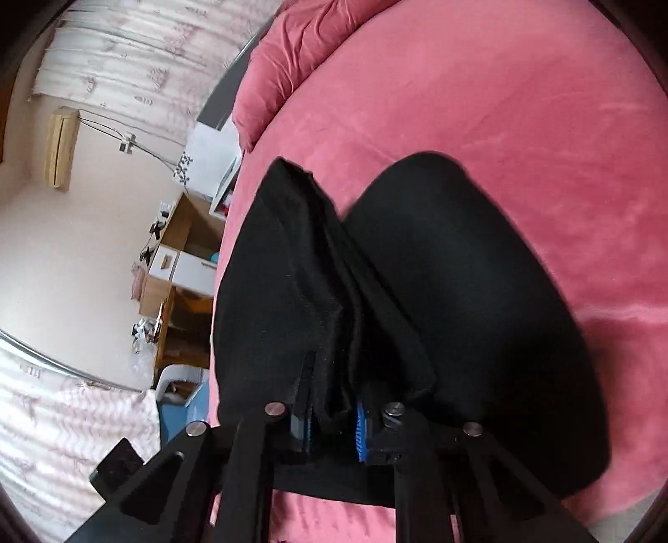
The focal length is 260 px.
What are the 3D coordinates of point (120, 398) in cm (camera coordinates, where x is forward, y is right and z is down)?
(100.2, -119.4, 59.5)

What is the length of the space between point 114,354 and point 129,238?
1.00 m

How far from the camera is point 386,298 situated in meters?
0.14

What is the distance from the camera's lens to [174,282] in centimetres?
142.7

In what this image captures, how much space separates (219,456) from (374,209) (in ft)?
0.53

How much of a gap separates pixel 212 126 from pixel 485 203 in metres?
1.94

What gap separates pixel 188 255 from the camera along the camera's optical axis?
1598mm

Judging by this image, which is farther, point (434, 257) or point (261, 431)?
point (434, 257)

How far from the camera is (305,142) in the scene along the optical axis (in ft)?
1.36

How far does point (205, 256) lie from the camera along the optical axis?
7.204 ft

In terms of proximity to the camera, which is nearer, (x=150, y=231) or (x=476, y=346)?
(x=476, y=346)

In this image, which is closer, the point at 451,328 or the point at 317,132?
the point at 451,328

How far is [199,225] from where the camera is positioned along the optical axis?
2146 millimetres

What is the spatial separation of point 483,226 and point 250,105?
110.2 centimetres

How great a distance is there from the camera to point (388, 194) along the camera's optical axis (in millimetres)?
161

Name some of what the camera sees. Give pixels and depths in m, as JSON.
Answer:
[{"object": "pants", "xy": [459, 259], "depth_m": 0.117}]

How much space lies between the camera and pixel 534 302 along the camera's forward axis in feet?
0.29

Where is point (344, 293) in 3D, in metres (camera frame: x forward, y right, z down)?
(0.137, 0.007, 0.000)
